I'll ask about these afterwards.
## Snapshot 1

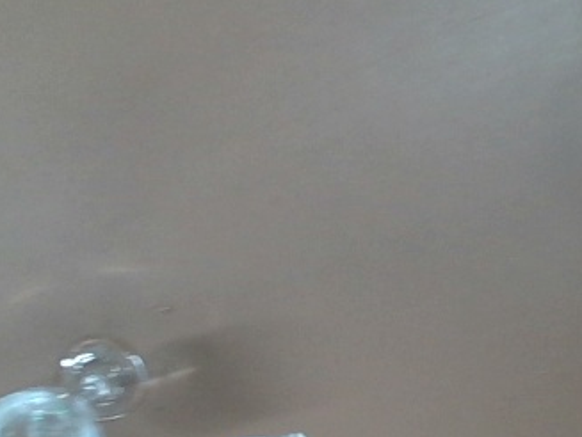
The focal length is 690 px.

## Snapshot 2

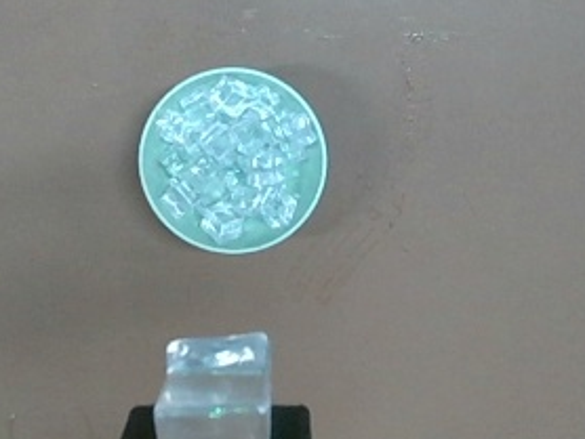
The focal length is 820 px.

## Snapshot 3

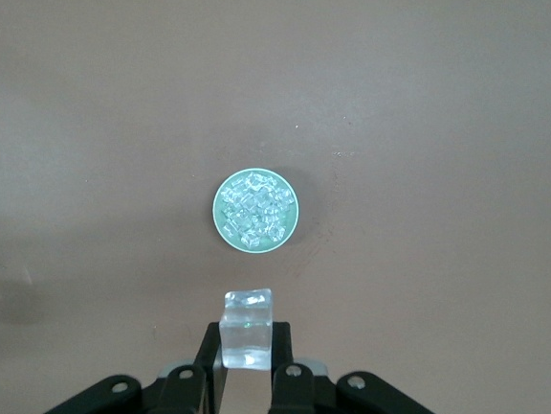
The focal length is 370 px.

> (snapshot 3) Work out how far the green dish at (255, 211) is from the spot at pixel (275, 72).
0.227 m
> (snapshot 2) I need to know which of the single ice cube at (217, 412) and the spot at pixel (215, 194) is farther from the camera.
The spot at pixel (215, 194)
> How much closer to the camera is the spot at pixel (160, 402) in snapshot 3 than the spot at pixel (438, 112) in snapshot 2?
0.523 m
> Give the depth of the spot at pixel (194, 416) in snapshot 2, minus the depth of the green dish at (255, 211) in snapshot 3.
-0.443 m
